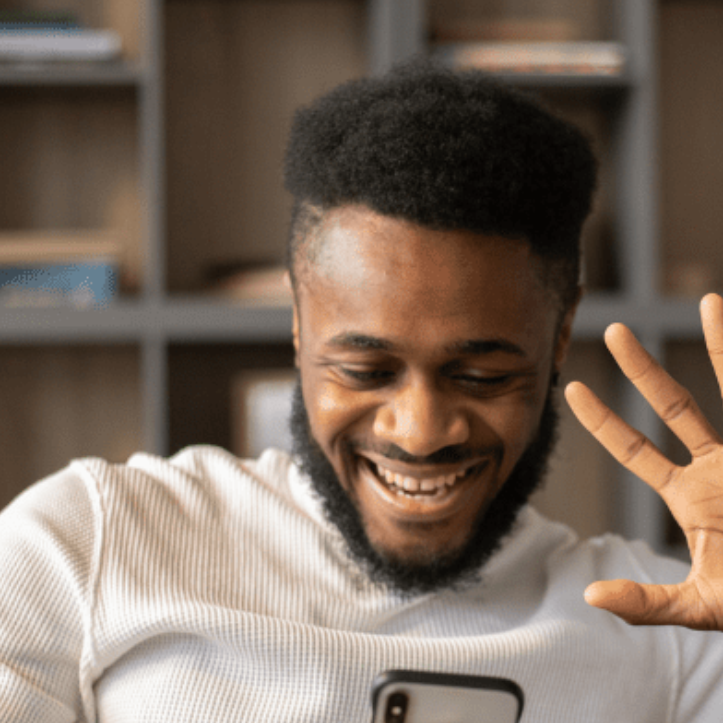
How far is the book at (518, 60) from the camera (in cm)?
260.7
